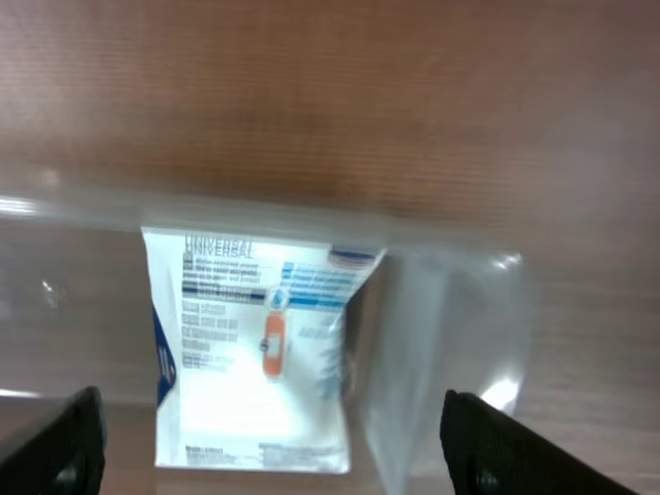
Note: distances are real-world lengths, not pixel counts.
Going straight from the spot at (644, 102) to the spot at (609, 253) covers 0.07 m.
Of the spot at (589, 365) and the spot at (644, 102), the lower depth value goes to the spot at (644, 102).
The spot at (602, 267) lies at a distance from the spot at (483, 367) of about 0.07 m.
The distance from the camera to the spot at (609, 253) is 0.22 m.
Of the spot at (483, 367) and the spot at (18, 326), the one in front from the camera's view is the spot at (18, 326).
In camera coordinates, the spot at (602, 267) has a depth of 0.22 m.
